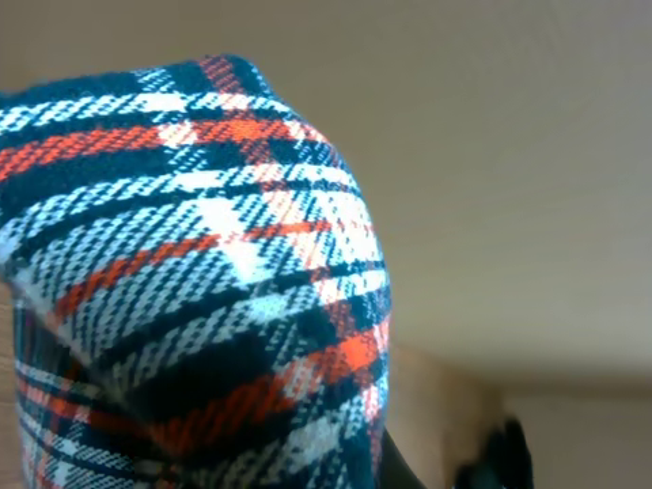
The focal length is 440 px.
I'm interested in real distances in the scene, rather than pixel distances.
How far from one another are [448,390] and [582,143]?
0.63 metres

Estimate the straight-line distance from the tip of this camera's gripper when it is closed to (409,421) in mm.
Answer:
635

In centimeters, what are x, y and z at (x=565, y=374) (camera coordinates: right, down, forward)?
(43.7, 23.7, 81.6)

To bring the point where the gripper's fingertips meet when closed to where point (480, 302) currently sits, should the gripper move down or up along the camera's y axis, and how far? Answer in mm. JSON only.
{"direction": "down", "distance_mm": 35}

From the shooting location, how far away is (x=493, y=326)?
1.969 ft

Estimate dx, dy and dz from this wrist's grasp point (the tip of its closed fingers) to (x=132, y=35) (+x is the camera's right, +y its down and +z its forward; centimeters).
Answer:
(-9.6, -14.3, 12.9)

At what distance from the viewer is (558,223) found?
362mm

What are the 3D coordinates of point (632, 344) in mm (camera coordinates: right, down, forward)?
(425, 139, 623)

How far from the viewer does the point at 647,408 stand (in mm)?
891

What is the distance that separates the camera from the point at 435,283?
0.49 meters

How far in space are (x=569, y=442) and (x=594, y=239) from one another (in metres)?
0.75

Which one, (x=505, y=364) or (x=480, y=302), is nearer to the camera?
(x=480, y=302)

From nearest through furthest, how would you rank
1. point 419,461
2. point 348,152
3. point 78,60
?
point 78,60 < point 348,152 < point 419,461

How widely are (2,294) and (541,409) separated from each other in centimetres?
104.4

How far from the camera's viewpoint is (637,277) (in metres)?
0.43

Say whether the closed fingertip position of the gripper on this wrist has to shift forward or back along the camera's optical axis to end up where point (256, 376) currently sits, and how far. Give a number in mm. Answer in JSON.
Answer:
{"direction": "back", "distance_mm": 41}

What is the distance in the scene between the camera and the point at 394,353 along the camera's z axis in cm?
68.6

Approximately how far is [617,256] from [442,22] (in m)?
0.30

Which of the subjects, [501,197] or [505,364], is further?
[505,364]

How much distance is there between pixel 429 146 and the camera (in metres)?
0.29

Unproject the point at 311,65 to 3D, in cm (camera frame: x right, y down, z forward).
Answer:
(-0.8, -9.6, 23.6)

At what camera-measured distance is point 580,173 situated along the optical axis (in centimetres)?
30.0

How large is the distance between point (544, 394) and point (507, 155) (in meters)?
0.88

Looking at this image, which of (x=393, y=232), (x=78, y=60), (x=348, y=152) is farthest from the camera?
(x=393, y=232)

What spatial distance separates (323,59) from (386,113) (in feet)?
0.18

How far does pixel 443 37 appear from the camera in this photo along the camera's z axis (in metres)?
0.21
